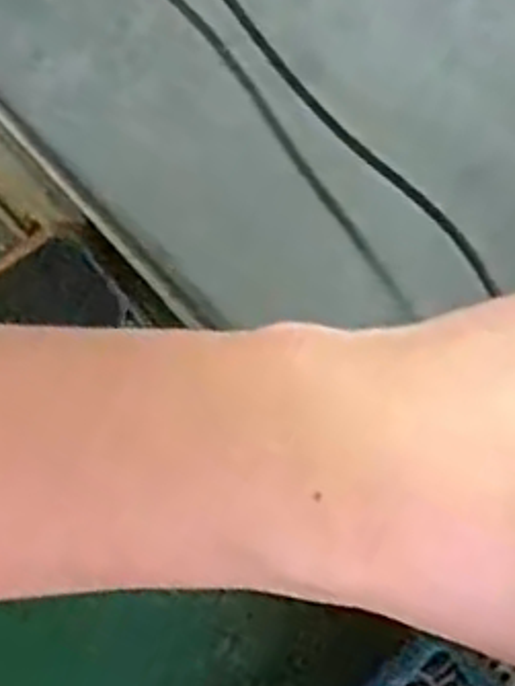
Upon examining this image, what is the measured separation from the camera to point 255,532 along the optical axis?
0.664 feet

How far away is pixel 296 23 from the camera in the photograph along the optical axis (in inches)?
12.61

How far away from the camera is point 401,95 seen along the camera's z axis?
1.041 feet

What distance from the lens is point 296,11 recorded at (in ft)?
1.055

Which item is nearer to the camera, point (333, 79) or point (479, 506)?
point (479, 506)

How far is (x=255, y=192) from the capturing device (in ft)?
1.040

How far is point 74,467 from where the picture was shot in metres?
0.203

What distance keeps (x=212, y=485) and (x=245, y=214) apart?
12.9cm

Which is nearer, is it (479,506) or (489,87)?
(479,506)

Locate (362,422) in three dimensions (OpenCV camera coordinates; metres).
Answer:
(0.019, 0.014, 0.208)

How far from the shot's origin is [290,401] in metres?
0.211

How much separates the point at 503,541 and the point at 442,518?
1.1cm

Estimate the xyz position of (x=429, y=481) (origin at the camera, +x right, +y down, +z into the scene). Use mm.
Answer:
(30, 25, 203)

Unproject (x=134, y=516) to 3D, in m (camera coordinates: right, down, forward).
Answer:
(-0.022, 0.031, 0.201)

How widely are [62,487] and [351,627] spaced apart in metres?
0.147

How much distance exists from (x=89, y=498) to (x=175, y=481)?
1.6 centimetres

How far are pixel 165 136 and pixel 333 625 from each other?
14.6cm

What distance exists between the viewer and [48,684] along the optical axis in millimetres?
322

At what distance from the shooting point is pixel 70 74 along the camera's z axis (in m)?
0.324
